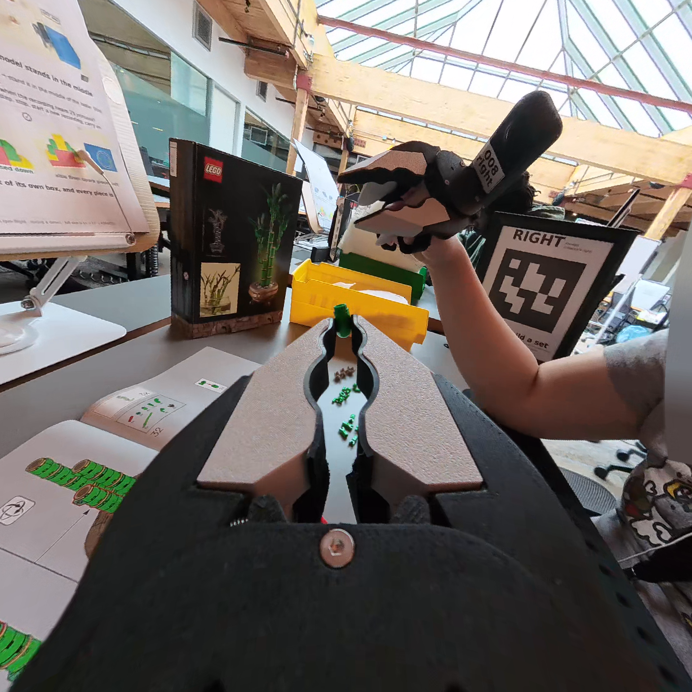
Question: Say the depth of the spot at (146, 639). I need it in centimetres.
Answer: About 4.1 centimetres from the camera.

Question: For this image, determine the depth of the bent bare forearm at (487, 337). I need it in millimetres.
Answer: 382 millimetres or so.

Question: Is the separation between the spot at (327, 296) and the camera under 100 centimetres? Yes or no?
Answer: yes

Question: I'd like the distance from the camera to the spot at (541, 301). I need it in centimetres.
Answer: Its depth is about 63.7 centimetres.

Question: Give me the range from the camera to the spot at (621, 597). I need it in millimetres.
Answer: Somewhere near 230 millimetres.

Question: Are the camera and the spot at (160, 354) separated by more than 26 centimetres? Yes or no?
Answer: yes

